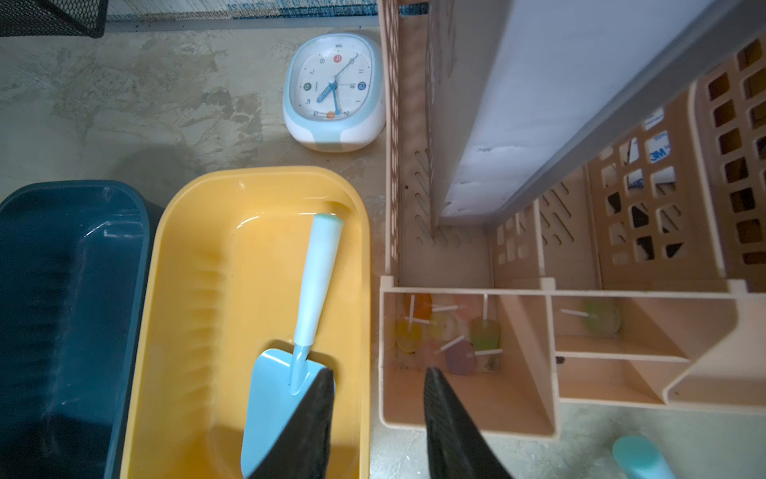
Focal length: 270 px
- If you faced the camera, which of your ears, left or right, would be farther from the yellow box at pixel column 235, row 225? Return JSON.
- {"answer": "left"}
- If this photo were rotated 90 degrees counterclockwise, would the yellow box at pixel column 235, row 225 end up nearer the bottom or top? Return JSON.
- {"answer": "bottom"}
